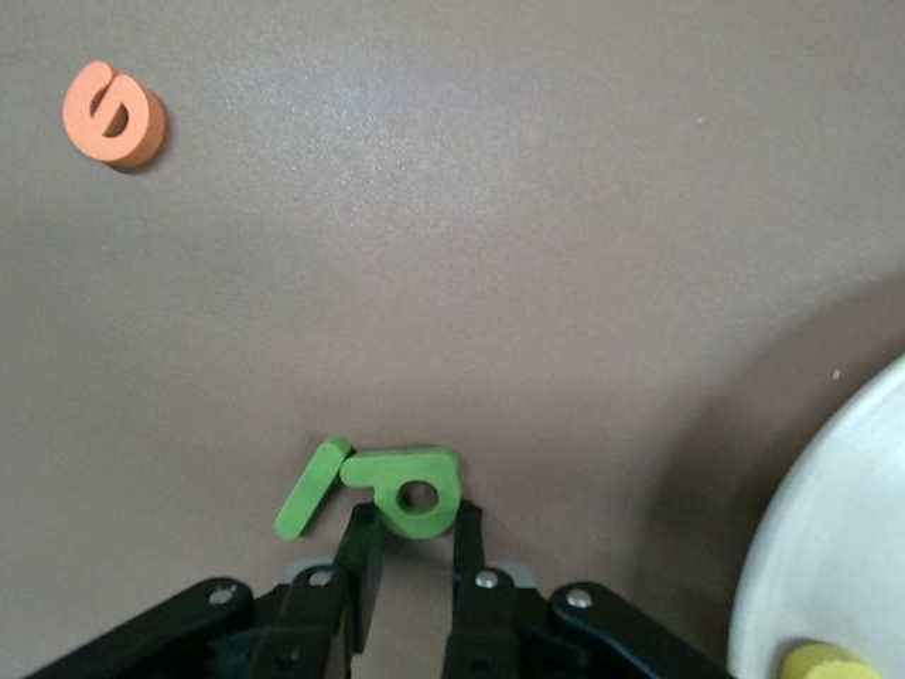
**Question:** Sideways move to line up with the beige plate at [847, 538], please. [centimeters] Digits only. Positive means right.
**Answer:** +11

